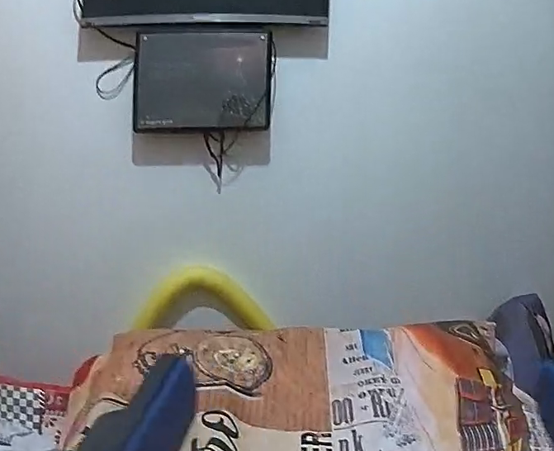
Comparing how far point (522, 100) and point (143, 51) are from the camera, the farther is point (522, 100).
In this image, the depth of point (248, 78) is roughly one hundred thirty-nine centimetres.
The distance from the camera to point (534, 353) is one hundred forty-seven centimetres.
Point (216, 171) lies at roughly one hundred fifty-one centimetres from the camera.
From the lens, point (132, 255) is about one hundred fifty-two centimetres away.
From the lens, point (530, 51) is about one hundred fifty-six centimetres away.
